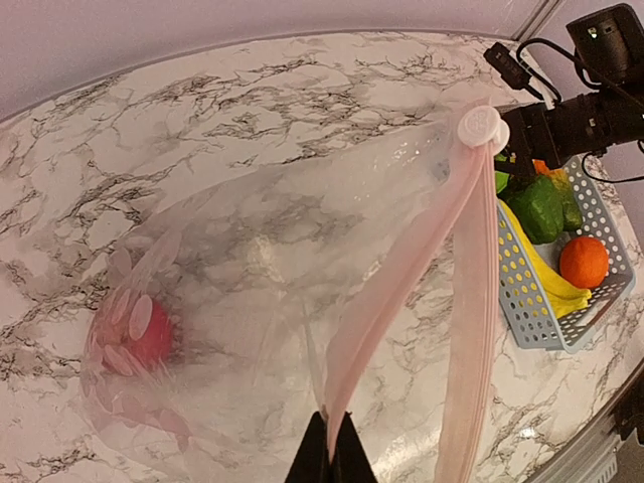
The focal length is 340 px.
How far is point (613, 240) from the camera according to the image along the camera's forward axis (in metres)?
0.361

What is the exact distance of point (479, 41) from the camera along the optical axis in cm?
55.5

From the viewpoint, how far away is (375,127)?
16.63 inches

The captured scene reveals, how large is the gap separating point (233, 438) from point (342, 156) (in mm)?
329

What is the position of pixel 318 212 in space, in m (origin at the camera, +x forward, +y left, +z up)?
(0.366, 0.011, 0.038)

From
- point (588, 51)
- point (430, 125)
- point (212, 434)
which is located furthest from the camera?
point (430, 125)

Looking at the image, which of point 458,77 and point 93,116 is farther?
point 458,77

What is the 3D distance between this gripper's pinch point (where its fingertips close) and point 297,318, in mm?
237

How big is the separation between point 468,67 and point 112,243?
0.608 m

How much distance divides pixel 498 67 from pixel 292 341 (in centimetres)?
35.2

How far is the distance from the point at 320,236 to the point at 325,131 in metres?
0.141

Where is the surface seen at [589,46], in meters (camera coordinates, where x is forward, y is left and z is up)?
(0.196, -0.224, 0.173)

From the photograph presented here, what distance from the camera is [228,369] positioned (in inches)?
11.87

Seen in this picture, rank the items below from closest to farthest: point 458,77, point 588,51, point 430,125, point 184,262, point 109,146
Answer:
point 588,51
point 184,262
point 109,146
point 430,125
point 458,77

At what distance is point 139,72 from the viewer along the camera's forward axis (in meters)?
0.389

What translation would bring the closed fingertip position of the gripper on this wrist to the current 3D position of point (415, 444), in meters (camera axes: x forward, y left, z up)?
(0.215, -0.090, -0.152)

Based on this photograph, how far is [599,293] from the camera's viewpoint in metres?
0.368

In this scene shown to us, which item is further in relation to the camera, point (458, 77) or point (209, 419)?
point (458, 77)

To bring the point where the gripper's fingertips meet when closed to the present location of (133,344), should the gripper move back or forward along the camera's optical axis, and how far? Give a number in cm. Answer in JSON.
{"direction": "forward", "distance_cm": 17.0}

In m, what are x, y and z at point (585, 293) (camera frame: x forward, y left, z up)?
(0.304, -0.287, -0.051)

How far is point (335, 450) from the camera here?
0.238ft

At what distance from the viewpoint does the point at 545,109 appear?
0.270 meters

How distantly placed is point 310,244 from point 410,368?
168 mm

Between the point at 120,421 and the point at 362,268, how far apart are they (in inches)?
11.78

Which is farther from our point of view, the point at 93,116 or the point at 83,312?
the point at 93,116

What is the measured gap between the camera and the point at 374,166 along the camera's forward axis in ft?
1.302

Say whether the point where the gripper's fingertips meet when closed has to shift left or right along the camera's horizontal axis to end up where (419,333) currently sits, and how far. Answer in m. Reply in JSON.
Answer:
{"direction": "right", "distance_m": 0.096}
